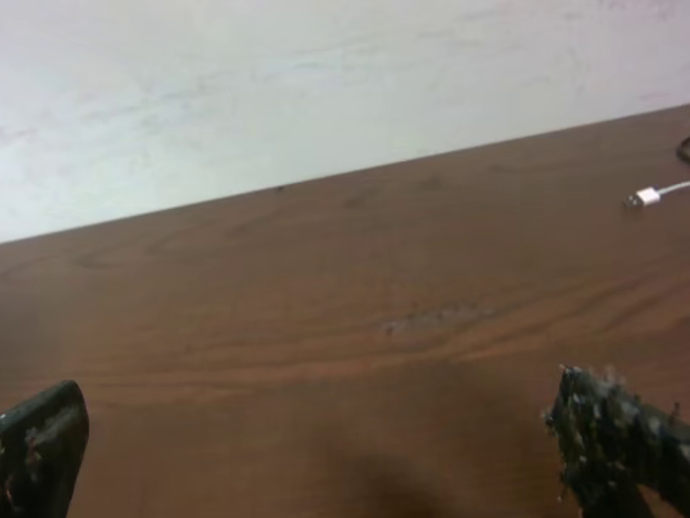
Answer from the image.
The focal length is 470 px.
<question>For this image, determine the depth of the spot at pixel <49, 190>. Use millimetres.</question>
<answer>Looks like 602 mm.</answer>
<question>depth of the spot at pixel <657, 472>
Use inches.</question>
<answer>That's 2.8 in.</answer>
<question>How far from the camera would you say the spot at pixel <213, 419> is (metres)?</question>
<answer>Maybe 0.311 m.</answer>
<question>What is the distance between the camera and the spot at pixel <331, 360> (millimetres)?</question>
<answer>Close to 340 mm.</answer>
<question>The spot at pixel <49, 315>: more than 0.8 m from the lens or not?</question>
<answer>no</answer>
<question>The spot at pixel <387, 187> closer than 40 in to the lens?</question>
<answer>yes</answer>
